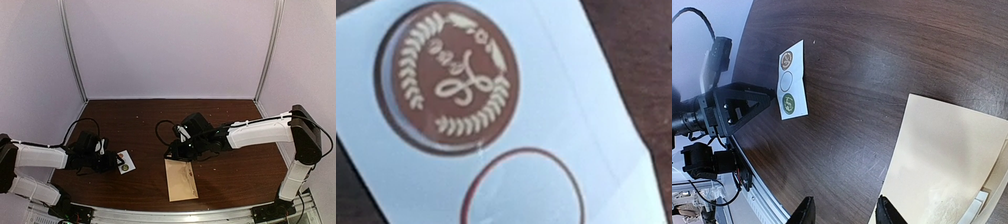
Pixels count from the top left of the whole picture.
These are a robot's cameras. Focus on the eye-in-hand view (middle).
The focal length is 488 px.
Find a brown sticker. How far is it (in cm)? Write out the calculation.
Position in the image: (446, 75)
Endpoints: (395, 27), (500, 132)
Span in the image = √((500 - 395)² + (132 - 27)²) = 148 px
Physical span ≈ 3.2 cm
Distance from the camera = focal length · physical span / span in the image = 488 · 3.2 / 148 = 10.6 cm
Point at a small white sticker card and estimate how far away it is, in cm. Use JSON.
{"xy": [497, 182], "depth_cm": 10.7}
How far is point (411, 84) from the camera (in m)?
0.096
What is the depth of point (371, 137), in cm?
9.2
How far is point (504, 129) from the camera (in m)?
0.108
